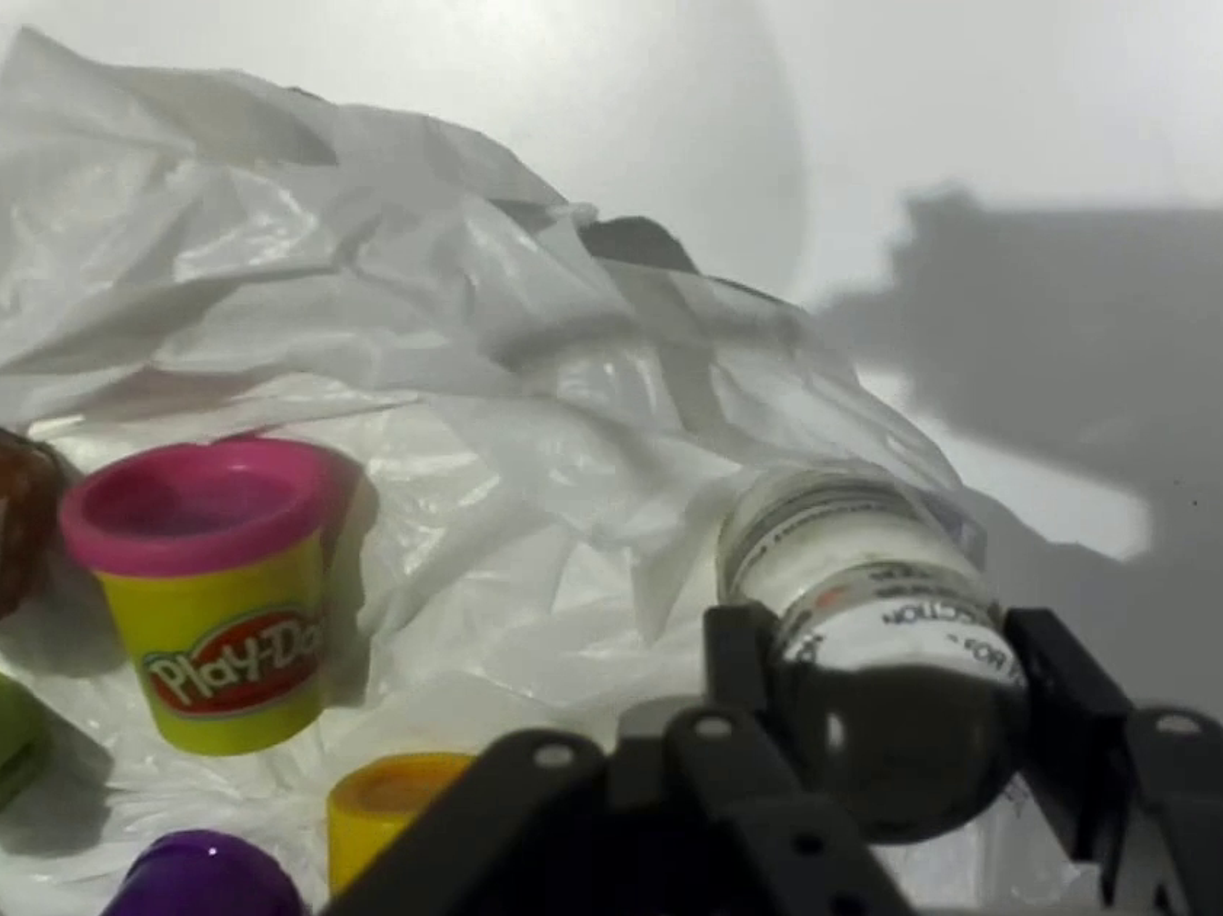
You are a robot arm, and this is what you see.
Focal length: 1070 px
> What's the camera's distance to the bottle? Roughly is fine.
The camera is 15 cm from the bottle.
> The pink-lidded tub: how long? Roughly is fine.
It comes to about 6 cm.
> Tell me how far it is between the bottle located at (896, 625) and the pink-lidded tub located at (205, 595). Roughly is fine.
Somewhere around 13 cm.
